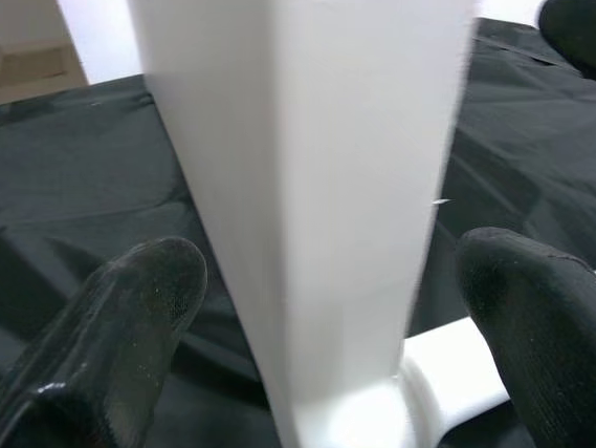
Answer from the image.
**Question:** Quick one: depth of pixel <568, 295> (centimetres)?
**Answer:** 6.8 cm from the camera.

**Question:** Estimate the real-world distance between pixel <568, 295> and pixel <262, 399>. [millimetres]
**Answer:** 162 mm

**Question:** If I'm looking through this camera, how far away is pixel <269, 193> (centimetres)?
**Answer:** It's roughly 10.2 cm from the lens.

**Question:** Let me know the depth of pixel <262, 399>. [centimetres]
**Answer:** Close to 20.2 cm.

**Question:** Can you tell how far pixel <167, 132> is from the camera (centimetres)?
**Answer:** Close to 40.7 cm.

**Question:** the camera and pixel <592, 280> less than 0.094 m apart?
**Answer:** Yes

